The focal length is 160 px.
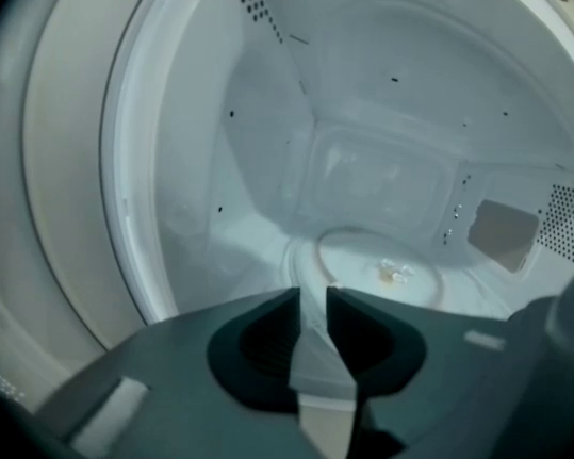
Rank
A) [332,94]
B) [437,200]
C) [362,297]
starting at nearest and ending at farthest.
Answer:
[362,297] → [332,94] → [437,200]

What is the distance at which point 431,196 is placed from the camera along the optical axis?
19.2cm

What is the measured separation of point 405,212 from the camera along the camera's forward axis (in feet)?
0.717

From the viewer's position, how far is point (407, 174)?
19.6 centimetres

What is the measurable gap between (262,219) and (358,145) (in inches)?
7.07

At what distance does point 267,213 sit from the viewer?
0.650 feet

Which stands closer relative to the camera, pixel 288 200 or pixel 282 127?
pixel 282 127

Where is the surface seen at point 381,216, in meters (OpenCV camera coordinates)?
(0.155, -0.018, 0.236)

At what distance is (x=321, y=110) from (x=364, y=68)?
0.107 metres

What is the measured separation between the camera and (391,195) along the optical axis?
0.218 metres

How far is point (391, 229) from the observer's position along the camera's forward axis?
23.7 cm

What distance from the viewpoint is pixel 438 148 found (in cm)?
15.2

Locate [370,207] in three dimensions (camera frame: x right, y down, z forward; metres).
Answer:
(0.134, -0.035, 0.238)

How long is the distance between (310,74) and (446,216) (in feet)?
0.909

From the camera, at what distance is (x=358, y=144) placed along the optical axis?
8.17 inches

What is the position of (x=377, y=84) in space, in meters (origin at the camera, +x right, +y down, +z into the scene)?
(0.079, -0.131, 0.097)

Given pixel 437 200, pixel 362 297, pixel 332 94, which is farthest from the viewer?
pixel 437 200

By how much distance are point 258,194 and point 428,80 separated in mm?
184

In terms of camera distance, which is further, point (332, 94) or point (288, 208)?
point (288, 208)

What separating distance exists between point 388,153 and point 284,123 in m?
0.164

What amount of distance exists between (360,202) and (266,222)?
15.4 cm

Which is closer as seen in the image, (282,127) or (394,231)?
(282,127)

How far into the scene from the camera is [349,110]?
0.164 meters
